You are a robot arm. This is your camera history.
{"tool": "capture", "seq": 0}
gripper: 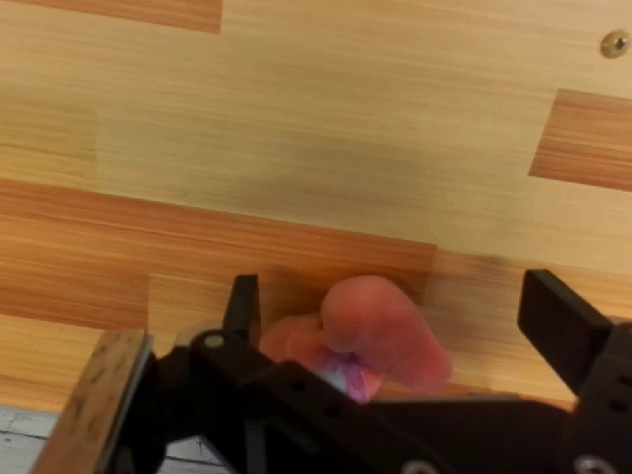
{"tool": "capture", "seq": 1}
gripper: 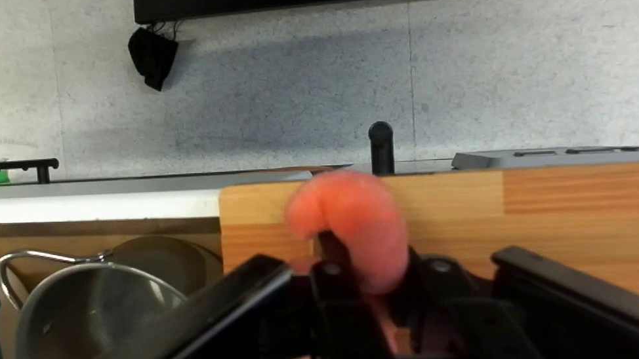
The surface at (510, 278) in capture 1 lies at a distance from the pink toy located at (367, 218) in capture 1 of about 4.2 centimeters.
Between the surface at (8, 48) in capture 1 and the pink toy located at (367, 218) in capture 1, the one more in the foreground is the pink toy located at (367, 218) in capture 1.
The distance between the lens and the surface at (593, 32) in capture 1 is 77.1 centimeters.
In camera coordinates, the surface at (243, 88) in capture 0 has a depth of 15.7 centimeters.
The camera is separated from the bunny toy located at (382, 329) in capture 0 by 16.3 centimeters.
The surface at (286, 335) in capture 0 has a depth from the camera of 17.3 centimeters.
